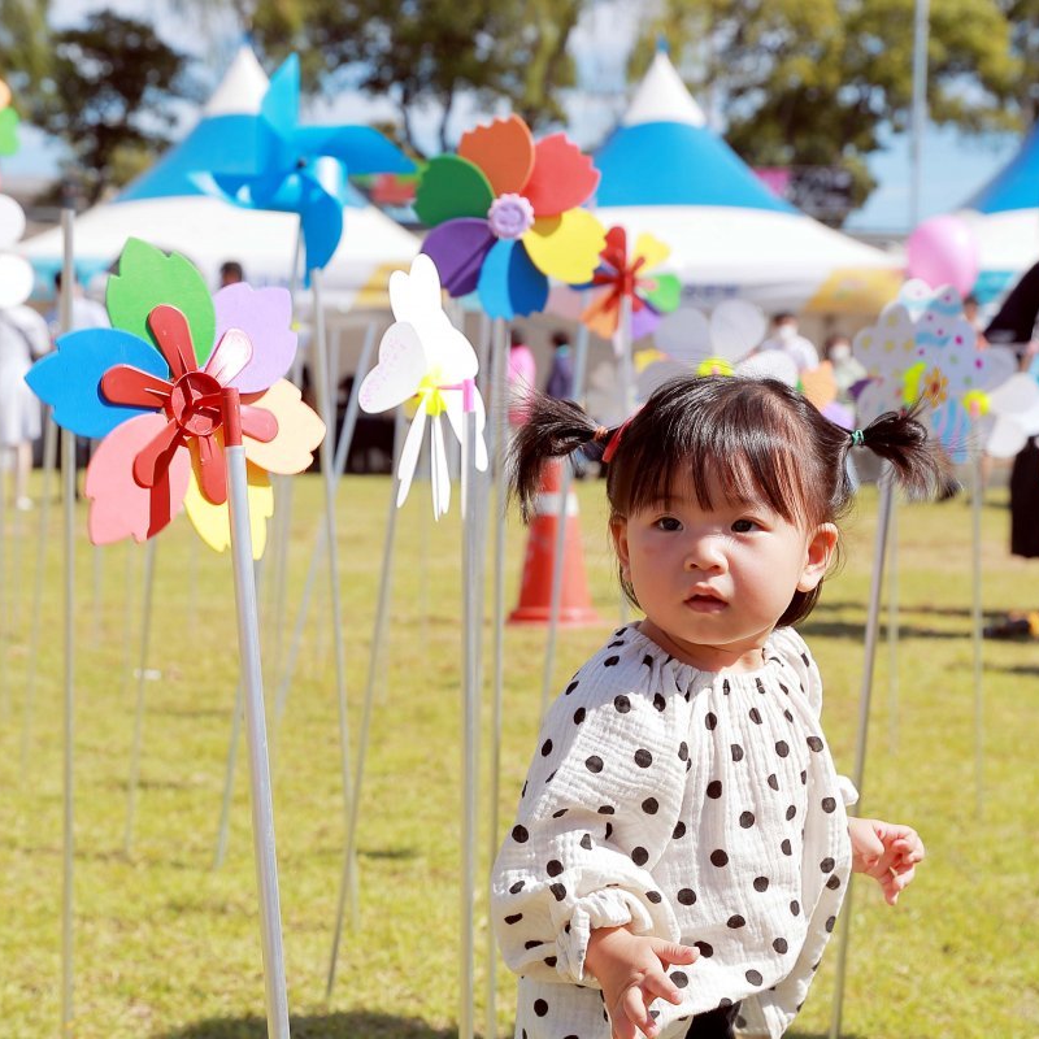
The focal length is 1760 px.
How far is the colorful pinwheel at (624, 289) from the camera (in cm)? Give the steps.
Opposite edges: (614, 225), (614, 337)
Actual span ≈ 20.4 cm
Span in the image = 337 − 225 = 112 px
Distance = focal length × actual span ÷ span in the image = 1760 × 20.4 ÷ 112 = 320.6 cm
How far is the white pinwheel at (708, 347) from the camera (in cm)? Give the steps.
Opposite edges: (637, 379), (799, 370)
Actual span ≈ 25.4 cm
Span in the image = √((799 − 637)² + (379 − 370)²) = 162 px
Distance = focal length × actual span ÷ span in the image = 1760 × 25.4 ÷ 162 = 276.0 cm
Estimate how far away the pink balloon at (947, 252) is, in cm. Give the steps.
Opposite edges: (961, 219), (961, 299)
Actual span ≈ 21.1 cm
Span in the image = 299 − 219 = 80 px
Distance = focal length × actual span ÷ span in the image = 1760 × 21.1 ÷ 80 = 464.2 cm
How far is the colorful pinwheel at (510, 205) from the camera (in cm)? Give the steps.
Opposite edges: (510, 115), (508, 320)
Actual span ≈ 27.7 cm
Span in the image = √((510 − 508)² + (320 − 115)²) = 205 px
Distance = focal length × actual span ÷ span in the image = 1760 × 27.7 ÷ 205 = 237.8 cm
